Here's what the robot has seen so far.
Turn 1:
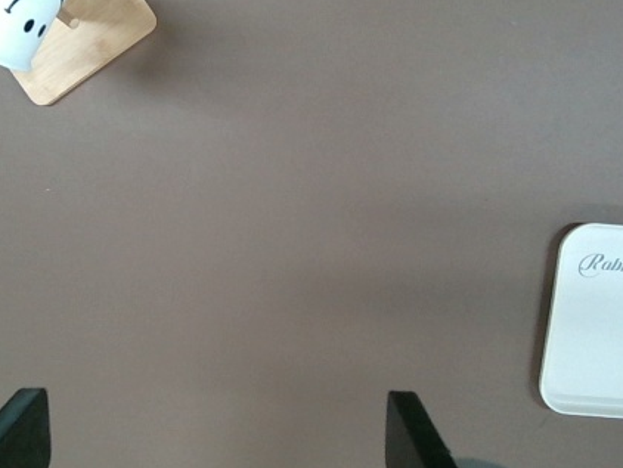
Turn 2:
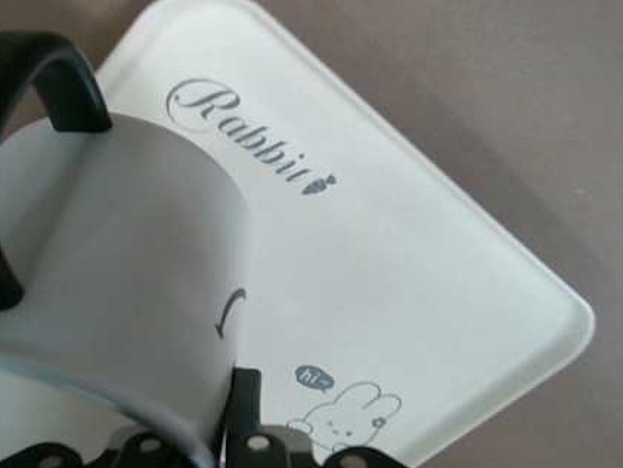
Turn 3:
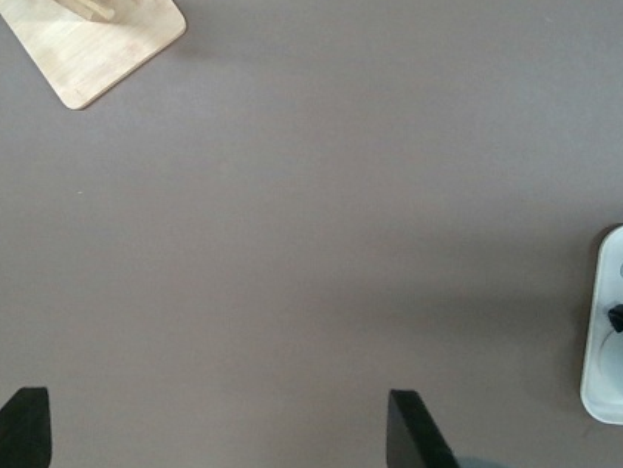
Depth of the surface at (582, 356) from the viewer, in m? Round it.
Close to 0.66 metres.
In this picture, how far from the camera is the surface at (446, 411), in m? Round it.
0.67 metres, roughly.
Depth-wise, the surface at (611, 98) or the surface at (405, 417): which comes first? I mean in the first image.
The surface at (405, 417) is nearer.
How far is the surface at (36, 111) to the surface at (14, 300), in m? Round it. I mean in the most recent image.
They're about 0.22 metres apart.
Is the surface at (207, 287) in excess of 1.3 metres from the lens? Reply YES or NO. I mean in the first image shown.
NO.
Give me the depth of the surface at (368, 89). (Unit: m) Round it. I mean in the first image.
0.62 metres, roughly.
